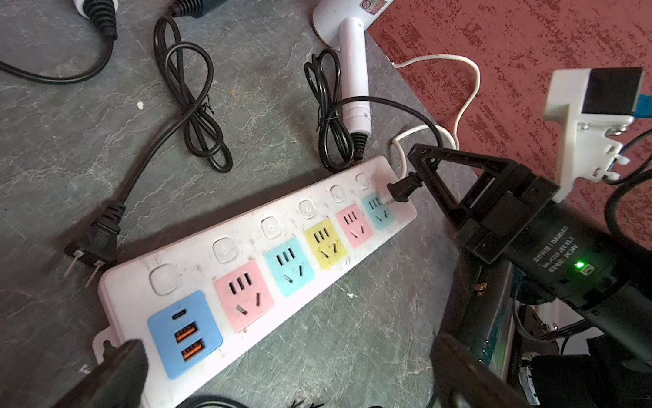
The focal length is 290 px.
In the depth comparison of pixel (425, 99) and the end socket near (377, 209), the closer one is the end socket near (377, 209).
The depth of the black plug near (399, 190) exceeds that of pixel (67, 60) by 3.9 inches.
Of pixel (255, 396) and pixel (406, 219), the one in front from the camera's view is pixel (255, 396).
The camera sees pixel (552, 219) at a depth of 8.9 inches.
